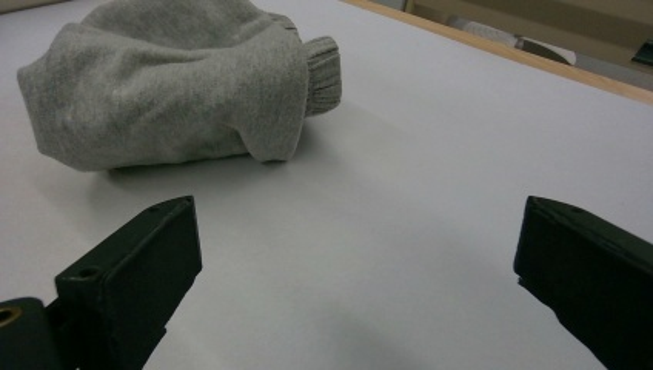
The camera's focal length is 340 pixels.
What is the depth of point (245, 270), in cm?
16.0
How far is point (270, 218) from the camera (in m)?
0.18
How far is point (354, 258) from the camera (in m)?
0.17
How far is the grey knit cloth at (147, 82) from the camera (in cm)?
17.0
